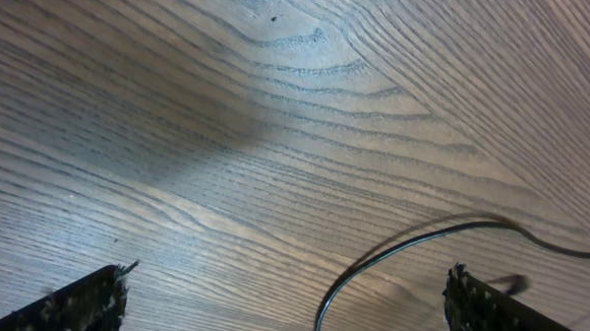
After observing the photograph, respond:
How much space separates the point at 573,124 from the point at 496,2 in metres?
0.131

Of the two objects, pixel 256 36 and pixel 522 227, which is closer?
pixel 256 36

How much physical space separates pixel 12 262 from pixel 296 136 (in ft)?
0.582

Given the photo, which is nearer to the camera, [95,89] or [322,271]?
[95,89]

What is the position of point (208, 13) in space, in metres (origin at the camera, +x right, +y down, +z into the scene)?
(-0.042, -0.073, 0.159)

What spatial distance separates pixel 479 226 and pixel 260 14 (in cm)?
24.2

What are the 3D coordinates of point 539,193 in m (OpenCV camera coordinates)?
(0.208, 0.024, 0.280)

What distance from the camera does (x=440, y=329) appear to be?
328mm

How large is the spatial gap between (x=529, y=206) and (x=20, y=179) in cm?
36.4

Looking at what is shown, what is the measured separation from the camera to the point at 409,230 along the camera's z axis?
0.842ft

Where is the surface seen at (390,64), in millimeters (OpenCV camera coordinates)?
(56, -59, 195)

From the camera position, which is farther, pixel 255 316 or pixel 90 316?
pixel 255 316

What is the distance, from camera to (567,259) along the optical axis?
0.335m

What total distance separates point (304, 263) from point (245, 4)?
0.570 ft

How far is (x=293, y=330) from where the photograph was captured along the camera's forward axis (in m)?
0.269

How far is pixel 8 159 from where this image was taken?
0.161 meters

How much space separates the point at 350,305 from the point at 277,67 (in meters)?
0.203

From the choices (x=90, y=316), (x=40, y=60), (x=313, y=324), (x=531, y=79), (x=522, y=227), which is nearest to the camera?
(x=90, y=316)

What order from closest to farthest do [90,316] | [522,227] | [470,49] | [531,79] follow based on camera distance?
1. [90,316]
2. [470,49]
3. [531,79]
4. [522,227]

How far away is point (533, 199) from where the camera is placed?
11.07 inches

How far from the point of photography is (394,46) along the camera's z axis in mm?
191

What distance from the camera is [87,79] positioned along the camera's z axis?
6.15 inches

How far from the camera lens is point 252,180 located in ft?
0.663
